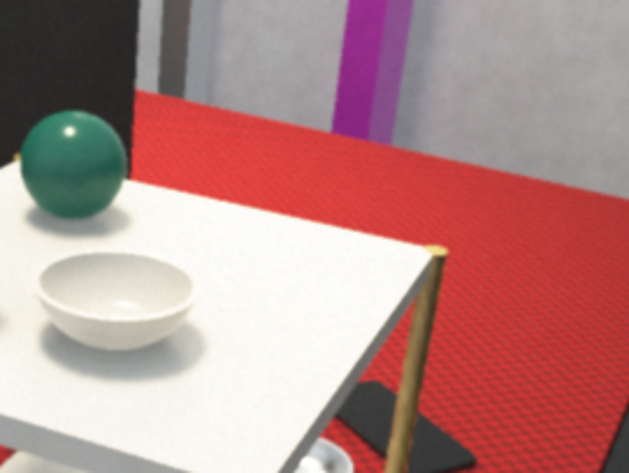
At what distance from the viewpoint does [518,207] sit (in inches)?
65.27

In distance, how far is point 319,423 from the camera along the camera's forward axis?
1.873 feet

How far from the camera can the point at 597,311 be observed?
53.85 inches

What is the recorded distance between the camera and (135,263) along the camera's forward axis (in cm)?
64.3
